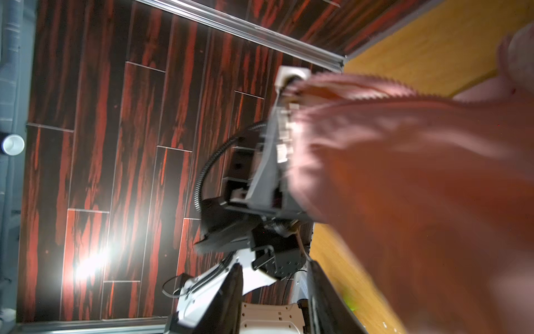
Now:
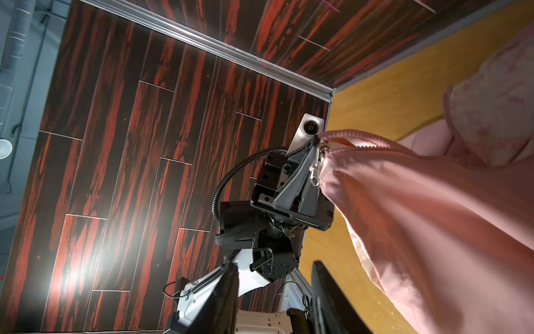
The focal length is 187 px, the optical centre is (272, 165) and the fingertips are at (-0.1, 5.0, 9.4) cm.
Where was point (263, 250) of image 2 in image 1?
[264, 247]
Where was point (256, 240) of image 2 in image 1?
[251, 239]
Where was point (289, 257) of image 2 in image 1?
[294, 254]
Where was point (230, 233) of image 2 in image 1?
[215, 238]
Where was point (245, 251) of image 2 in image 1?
[241, 252]
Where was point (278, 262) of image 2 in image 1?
[282, 260]
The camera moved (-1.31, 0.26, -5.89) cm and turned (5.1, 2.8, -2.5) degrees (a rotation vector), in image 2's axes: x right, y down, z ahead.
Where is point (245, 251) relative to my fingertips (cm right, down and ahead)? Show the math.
Match in image 1: (241, 252)
Lens distortion: small
Without the rotation = (241, 252) rotated by (-5.1, -2.8, 2.5) degrees = (225, 272)
Disparity in y = 272 - 251 = 21 px
Pixels from centre = 272 - 165 = 107 px
Depth = (focal length * move down - pixels from centre * move ahead) / disparity = (187 * 0.26 - 107 * (-5.89)) / 21 = (48.62 - (-630.23)) / 21 = 678.85 / 21 = 32.3 cm
Right of the camera ~ -4.7 cm
Down from the camera ~ 14.0 cm
From the fingertips = (right, down, depth) - fingertips = (-4.7, 14.0, 32.3) - (-0.1, 5.0, 9.4) = (-4.6, 9.0, 22.9) cm
Is that point where the fingertips would close? no
